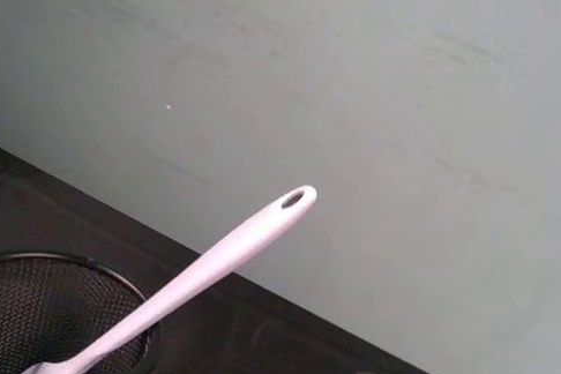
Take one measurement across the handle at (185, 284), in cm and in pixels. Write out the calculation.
Physical span: about 13.1 cm
Edges: (73, 368), (314, 190)
Span in the image = sqrt((314 - 73)^2 + (368 - 190)^2) = 300 px
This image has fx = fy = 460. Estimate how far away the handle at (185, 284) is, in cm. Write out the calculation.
Distance from the camera = focal length * physical span / span in the image = 460 * 13.1 / 300 = 20.1 cm
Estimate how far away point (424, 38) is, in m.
0.606
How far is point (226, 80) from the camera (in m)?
0.705
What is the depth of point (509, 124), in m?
0.610
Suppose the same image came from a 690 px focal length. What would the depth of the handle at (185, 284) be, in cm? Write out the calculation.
Distance from the camera = focal length * physical span / span in the image = 690 * 13.1 / 300 = 30.1 cm
